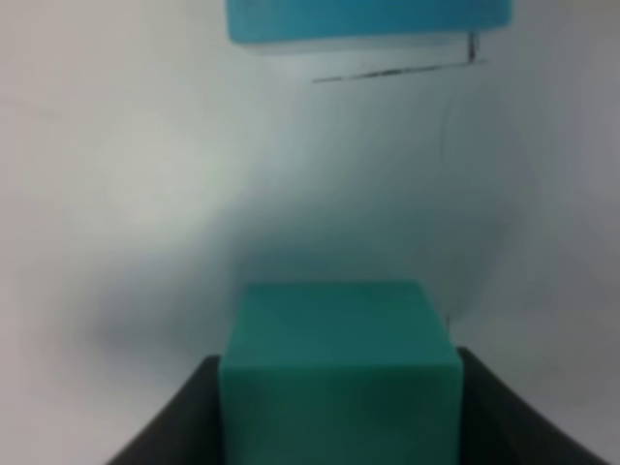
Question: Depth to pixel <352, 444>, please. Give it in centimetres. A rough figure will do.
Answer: Looks like 10 centimetres.

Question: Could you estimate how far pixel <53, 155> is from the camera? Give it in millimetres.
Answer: Somewhere near 128 millimetres.

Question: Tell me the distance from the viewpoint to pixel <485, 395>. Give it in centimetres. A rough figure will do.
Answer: It's roughly 10 centimetres from the lens.

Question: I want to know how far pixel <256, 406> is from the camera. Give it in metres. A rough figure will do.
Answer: 0.10 metres or so.

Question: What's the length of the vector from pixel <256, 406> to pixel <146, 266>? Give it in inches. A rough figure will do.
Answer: Approximately 2 inches.

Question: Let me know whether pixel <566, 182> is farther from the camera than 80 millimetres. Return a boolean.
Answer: True

